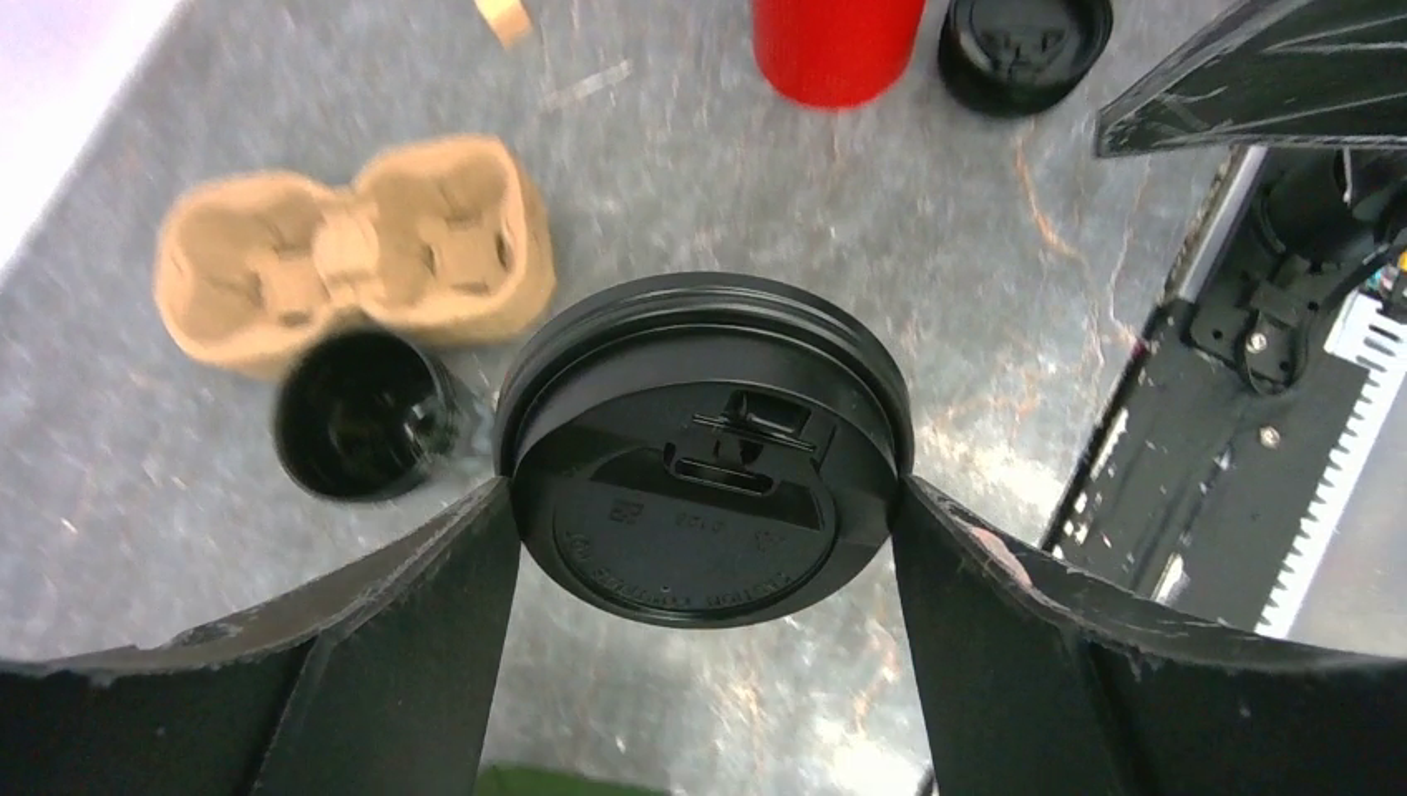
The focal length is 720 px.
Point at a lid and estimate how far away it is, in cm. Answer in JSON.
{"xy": [705, 435], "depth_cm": 12.7}
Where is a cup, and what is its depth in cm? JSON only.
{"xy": [379, 418], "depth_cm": 41.6}
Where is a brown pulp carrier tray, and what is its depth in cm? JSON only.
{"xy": [412, 252], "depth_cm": 42.1}
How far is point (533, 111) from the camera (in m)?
0.49
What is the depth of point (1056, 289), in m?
0.44
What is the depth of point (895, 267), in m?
0.45
